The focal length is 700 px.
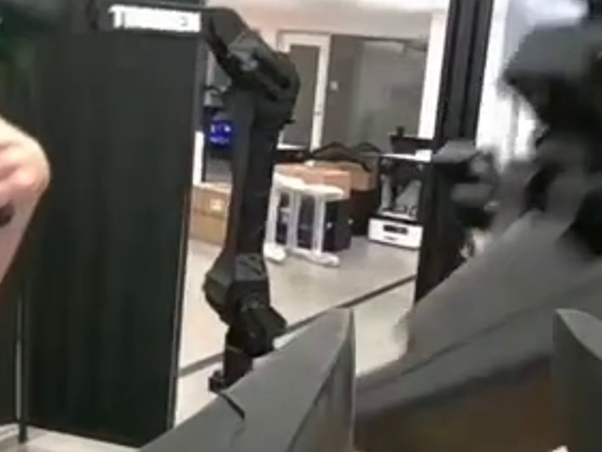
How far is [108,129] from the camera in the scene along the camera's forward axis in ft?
7.167

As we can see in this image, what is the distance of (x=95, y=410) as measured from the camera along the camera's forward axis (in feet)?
7.469

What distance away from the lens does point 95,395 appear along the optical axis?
227.1 centimetres

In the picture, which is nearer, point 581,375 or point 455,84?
point 581,375

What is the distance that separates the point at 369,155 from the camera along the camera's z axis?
17.899 ft

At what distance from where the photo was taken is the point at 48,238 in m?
2.265

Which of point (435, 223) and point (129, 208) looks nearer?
point (435, 223)

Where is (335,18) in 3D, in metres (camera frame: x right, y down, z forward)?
(0.284, -1.619, 5.410)

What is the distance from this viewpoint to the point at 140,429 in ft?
7.360

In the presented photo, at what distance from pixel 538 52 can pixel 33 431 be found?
2363mm

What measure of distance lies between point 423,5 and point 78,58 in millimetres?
3648

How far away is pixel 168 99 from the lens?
6.974 ft

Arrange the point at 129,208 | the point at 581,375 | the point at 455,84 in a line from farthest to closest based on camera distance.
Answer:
the point at 129,208 > the point at 455,84 > the point at 581,375

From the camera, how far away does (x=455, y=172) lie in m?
0.391

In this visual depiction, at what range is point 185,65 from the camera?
2.104 metres

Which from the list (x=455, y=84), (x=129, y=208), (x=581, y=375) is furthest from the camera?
(x=129, y=208)

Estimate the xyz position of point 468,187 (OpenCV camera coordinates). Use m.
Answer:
(0.096, -0.022, 0.386)

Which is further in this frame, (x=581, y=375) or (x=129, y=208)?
(x=129, y=208)

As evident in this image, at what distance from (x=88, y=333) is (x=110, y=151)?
1.871 ft

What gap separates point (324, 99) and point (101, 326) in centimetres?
362.9

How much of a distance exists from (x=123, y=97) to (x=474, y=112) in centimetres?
167.0

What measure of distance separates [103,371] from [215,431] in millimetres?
2308

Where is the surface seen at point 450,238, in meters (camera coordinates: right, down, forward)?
(0.153, 0.013, 0.691)
